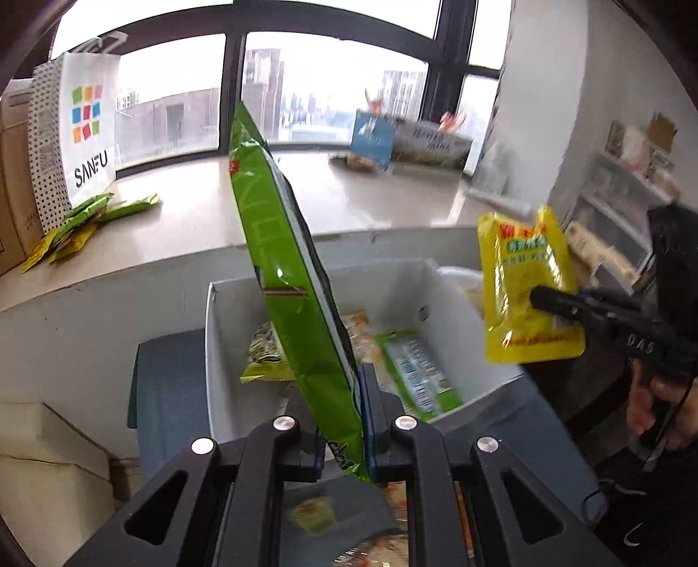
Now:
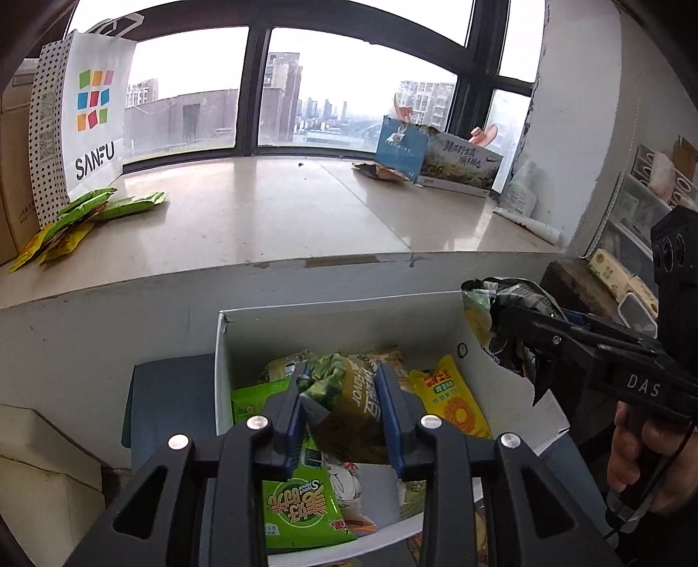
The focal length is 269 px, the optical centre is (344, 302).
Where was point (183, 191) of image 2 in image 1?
[174, 191]
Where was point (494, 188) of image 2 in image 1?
[466, 169]
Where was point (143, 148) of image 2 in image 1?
[133, 153]
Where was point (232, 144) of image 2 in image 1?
[216, 145]
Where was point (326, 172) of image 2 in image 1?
[303, 165]
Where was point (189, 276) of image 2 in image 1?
[185, 259]
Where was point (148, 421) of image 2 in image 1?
[153, 389]
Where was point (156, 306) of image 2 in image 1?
[158, 288]
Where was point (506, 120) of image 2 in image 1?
[477, 104]
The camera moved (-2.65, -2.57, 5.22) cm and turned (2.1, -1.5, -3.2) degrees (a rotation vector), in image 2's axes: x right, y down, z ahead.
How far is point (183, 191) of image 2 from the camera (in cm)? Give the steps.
Match in image 1: (174, 191)
Lens distortion: too large to triangulate
Depth ≈ 39.0 cm
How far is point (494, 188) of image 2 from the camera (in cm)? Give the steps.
Match in image 1: (466, 169)
Lens distortion: too large to triangulate
Depth ≈ 74.0 cm
